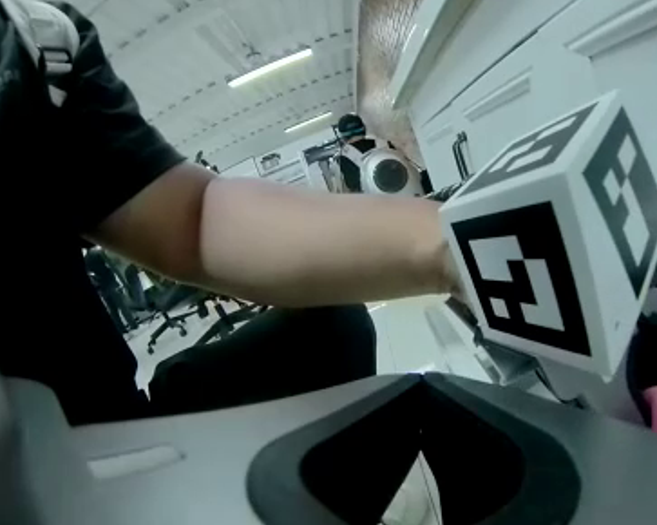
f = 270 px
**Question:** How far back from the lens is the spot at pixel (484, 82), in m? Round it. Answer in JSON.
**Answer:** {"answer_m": 0.30}

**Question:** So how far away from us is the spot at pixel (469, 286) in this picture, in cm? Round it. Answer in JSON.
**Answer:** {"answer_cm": 10}

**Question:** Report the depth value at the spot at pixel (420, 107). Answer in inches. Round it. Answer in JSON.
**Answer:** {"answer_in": 24}

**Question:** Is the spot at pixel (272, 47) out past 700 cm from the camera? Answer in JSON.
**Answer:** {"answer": false}

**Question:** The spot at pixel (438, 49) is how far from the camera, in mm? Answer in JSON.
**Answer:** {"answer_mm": 382}

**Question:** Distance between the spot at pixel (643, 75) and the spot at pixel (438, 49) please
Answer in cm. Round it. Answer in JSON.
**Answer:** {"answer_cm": 39}

